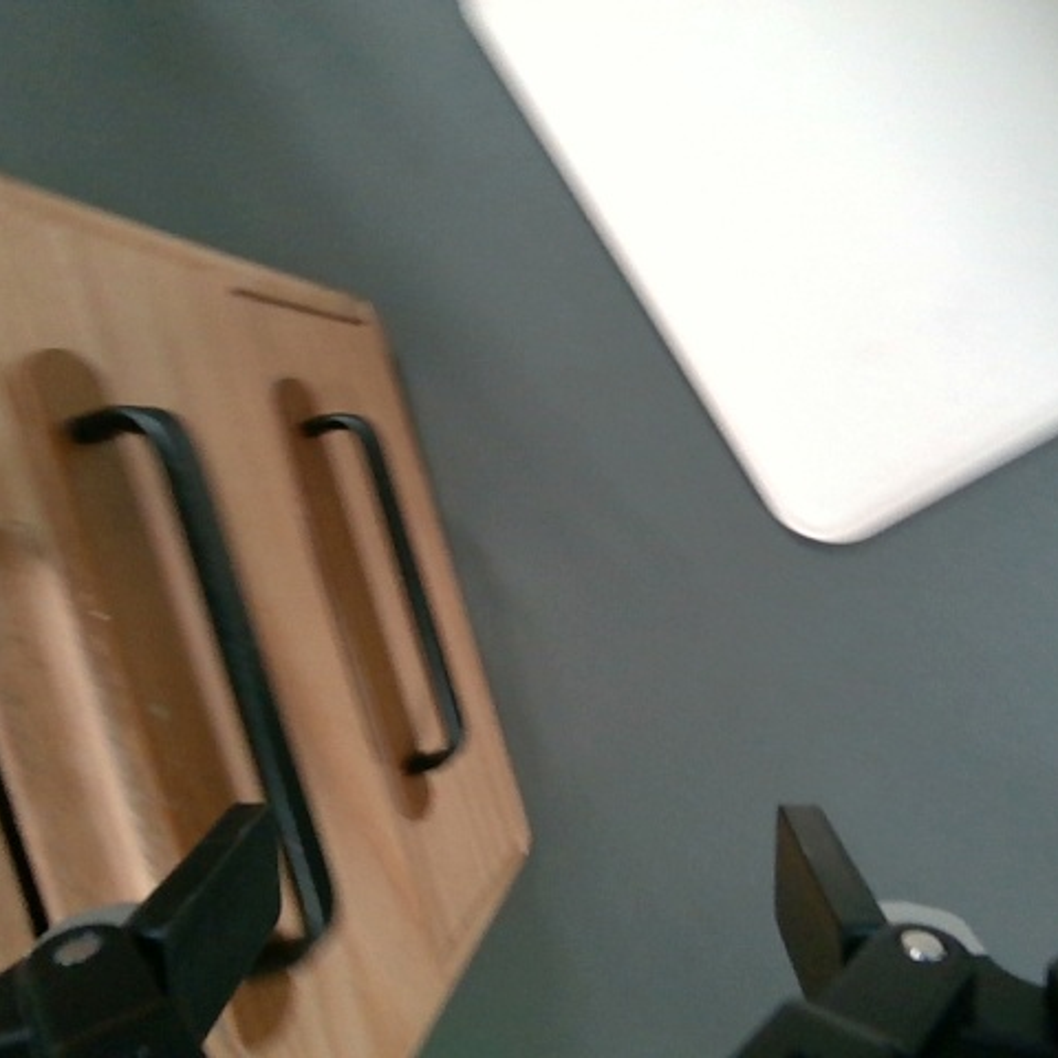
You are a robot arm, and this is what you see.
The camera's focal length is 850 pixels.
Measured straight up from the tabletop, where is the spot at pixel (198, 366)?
Its height is 7.9 in.

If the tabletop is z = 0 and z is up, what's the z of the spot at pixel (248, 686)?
Its height is 10.1 in.

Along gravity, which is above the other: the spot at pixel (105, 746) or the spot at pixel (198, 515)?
It's the spot at pixel (105, 746).

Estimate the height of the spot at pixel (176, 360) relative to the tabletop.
Its height is 8.4 in.

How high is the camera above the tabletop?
The camera is at 18.6 in.

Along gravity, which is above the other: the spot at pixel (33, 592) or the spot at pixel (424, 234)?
It's the spot at pixel (33, 592).

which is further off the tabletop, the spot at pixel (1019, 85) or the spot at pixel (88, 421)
The spot at pixel (88, 421) is higher.

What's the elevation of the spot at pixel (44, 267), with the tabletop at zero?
Its height is 10.3 in.

